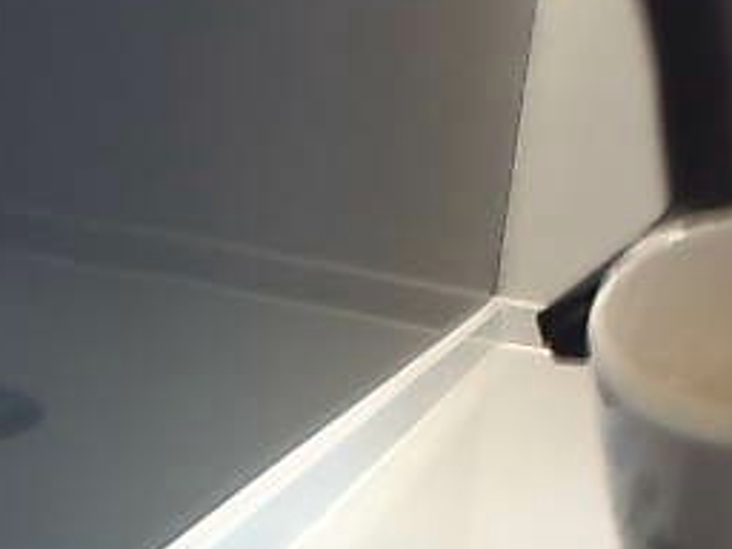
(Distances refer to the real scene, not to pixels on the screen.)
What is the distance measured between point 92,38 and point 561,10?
0.936m

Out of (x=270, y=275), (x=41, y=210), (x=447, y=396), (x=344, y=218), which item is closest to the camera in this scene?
(x=41, y=210)

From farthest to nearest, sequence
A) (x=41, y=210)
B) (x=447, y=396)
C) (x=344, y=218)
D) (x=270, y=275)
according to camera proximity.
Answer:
(x=447, y=396) → (x=344, y=218) → (x=270, y=275) → (x=41, y=210)

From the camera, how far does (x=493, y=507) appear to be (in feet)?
3.067

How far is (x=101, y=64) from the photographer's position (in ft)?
1.798

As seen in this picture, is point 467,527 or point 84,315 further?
point 467,527

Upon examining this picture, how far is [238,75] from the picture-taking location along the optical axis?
682 mm

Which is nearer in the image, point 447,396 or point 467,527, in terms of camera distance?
point 467,527

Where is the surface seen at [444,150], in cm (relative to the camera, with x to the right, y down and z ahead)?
(6.6, -10.4, 111.3)

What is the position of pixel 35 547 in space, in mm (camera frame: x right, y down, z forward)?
(-132, 112, 551)

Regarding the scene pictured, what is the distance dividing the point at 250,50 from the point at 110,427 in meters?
0.208

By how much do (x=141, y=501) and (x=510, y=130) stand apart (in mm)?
823

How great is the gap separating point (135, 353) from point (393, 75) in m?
0.391

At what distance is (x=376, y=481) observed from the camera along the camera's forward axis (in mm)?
975

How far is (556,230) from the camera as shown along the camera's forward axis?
143.3 cm

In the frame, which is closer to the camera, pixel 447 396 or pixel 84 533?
pixel 84 533

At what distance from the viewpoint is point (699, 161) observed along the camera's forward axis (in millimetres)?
185

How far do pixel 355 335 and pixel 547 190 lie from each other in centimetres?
53.8

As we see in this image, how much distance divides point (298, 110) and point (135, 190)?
200 mm

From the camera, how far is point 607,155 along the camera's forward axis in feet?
4.617

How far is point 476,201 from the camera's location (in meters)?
1.280

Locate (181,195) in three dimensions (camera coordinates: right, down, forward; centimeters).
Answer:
(-8.3, -3.5, 63.8)

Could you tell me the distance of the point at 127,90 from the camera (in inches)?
22.55
